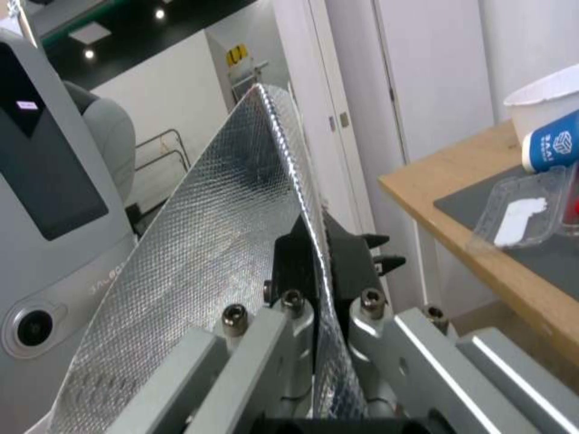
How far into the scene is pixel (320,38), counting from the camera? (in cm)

104.2

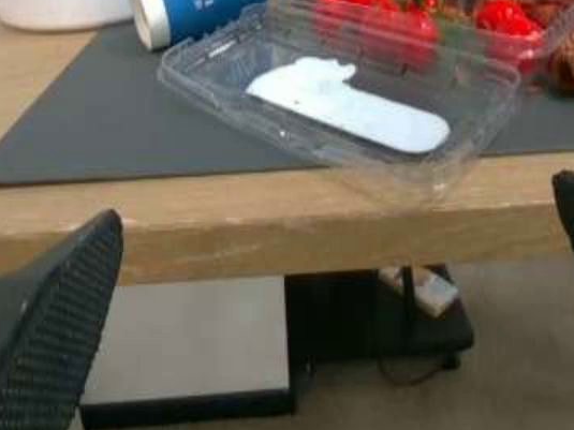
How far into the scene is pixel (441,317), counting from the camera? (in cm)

118.0

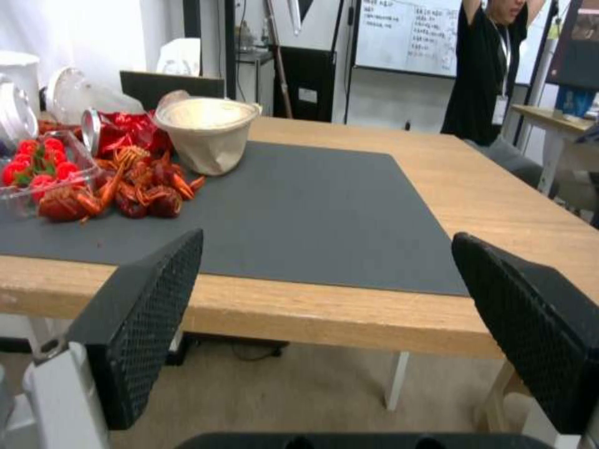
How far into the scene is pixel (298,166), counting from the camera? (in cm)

54.3

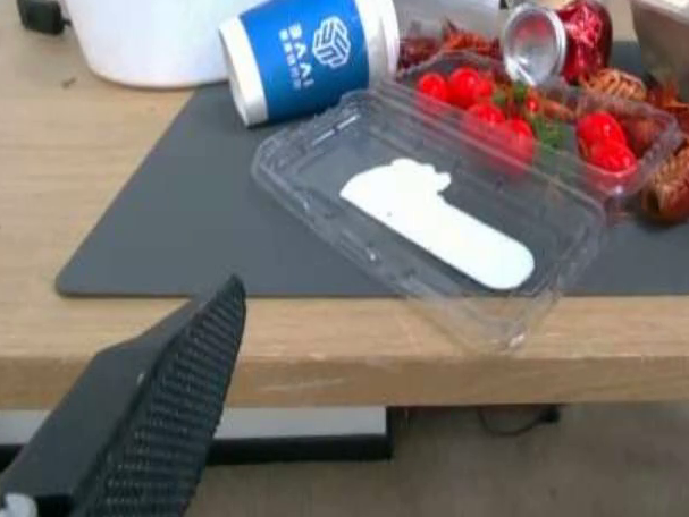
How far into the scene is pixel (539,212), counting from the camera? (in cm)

28.4

